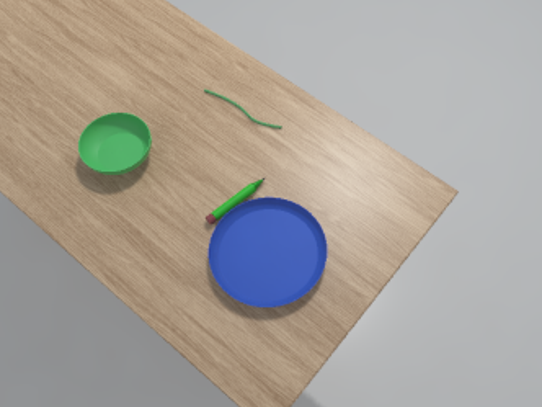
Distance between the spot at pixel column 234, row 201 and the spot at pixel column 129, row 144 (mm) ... 258
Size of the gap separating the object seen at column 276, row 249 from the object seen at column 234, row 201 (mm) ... 10
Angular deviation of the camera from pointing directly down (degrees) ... 28
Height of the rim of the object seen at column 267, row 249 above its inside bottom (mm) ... 17
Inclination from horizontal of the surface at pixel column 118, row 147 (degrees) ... 0
